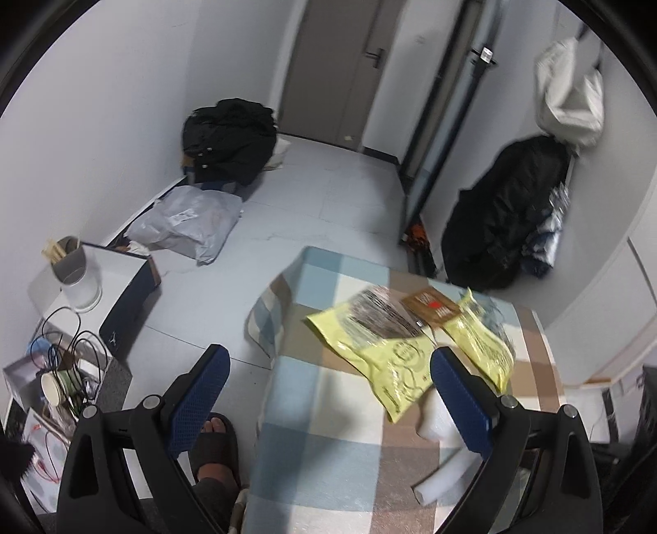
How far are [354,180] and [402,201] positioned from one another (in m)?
0.353

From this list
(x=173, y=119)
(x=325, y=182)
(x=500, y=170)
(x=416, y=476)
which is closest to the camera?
(x=416, y=476)

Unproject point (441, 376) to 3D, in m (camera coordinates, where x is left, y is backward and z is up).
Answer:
(-0.048, -0.093, -0.041)

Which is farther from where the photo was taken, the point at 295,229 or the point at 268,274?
the point at 295,229

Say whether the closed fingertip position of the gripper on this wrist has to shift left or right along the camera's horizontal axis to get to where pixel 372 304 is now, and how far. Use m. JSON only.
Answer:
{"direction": "right", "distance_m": 0.045}

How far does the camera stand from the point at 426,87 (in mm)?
1562

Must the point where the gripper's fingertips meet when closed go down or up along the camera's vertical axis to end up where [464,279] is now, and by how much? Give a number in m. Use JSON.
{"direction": "up", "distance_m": 0.037}

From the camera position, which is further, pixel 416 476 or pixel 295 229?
pixel 295 229

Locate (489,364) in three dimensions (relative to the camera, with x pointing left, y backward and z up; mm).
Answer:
(-189, -241, -99)

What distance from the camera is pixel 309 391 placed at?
194 mm

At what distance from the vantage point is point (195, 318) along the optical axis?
0.646 m

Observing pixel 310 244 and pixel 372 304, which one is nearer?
pixel 372 304

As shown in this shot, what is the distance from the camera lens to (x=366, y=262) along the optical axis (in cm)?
32.5

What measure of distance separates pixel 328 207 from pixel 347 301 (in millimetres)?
1071

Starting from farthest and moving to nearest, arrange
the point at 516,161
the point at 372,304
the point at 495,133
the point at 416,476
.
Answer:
the point at 495,133 > the point at 516,161 > the point at 372,304 > the point at 416,476

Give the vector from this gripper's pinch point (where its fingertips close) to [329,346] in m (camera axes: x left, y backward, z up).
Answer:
(-0.002, -0.099, -0.026)

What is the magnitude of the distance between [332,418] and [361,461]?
4.4 cm

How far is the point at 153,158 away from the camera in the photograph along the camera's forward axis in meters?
0.743

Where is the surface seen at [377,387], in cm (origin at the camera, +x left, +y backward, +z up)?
(-4.3, -20.2, -9.2)

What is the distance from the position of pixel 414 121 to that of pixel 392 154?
0.405 m

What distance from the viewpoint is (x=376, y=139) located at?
2059 millimetres

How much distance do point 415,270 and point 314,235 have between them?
1.488 feet

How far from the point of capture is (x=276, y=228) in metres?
1.021

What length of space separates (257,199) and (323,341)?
3.529 ft

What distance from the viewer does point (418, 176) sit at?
4.527ft

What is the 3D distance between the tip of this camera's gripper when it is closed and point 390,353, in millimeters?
100

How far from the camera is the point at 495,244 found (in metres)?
0.467
